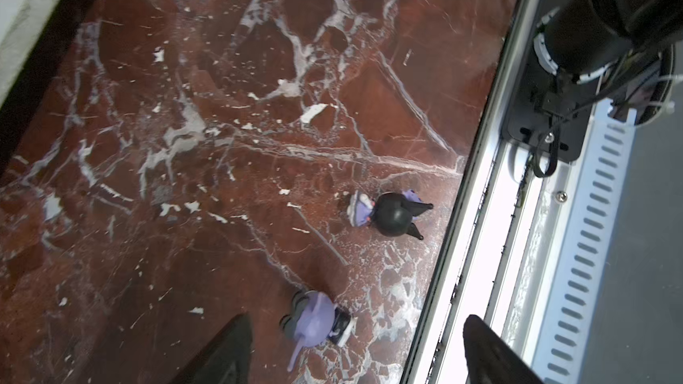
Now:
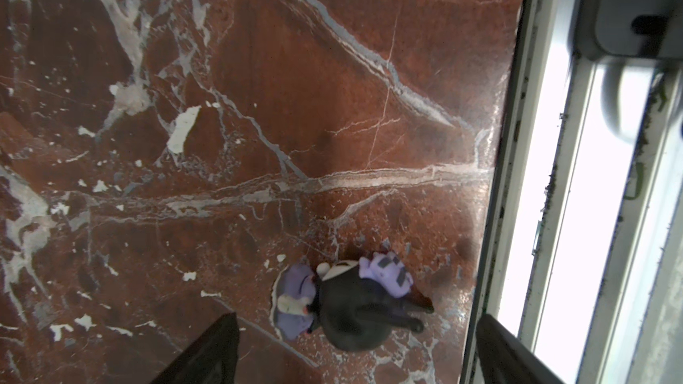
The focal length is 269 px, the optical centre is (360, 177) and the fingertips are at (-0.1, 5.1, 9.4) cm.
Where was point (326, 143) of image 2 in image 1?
[387, 141]
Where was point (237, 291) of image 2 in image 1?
[312, 207]
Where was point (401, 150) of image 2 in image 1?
[423, 154]
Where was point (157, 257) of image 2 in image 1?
[267, 175]
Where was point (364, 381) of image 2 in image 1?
[374, 279]
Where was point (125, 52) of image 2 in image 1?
[295, 68]
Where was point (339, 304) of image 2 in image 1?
[390, 206]
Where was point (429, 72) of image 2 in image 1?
[442, 124]
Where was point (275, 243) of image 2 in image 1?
[345, 184]
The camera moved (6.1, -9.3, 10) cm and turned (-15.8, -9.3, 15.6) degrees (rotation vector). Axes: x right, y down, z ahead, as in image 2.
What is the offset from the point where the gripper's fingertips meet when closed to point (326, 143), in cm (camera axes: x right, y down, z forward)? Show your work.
Match in image 1: (387, 141)
Lens distortion: small
With the camera's turn undone = (387, 141) rotated by (15.8, 9.3, -15.6) degrees = (413, 46)
Disparity in y = 46 − 143 = -97 px
Pixels from centre = 46 − 177 = -131 px
Depth = (focal length × move down − pixels from centre × move ahead) ÷ disparity = (269 × (-9.3) − (-131) × 10) ÷ (-97) = (-2501.7 − (-1310)) ÷ (-97) = -1191.7 ÷ (-97) = 12.3 cm
Right of the camera ≈ -1.6 cm
Down from the camera ≈ -1.4 cm
Offset = (right, down, depth) − fingertips = (-1.6, -1.4, 12.3) − (-0.1, 5.1, 9.4) = (-1.5, -6.5, 2.9) cm
Between the fingers? no
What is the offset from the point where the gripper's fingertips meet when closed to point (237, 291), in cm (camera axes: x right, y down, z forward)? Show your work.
Match in image 1: (312, 207)
Lens distortion: small
With the camera's turn undone = (312, 207) rotated by (15.8, 9.3, -15.6) degrees = (355, 139)
Disparity in y = 139 − 291 = -152 px
Pixels from centre = 139 − 177 = -38 px
Depth = (focal length × move down − pixels from centre × move ahead) ÷ disparity = (269 × (-9.3) − (-38) × 10) ÷ (-152) = (-2501.7 − (-380)) ÷ (-152) = -2121.7 ÷ (-152) = 14.0 cm
Right of the camera ≈ -6.4 cm
Down from the camera ≈ 5.5 cm
Offset = (right, down, depth) − fingertips = (-6.4, 5.5, 14.0) − (-0.1, 5.1, 9.4) = (-6.3, 0.4, 4.6) cm
Between the fingers? no
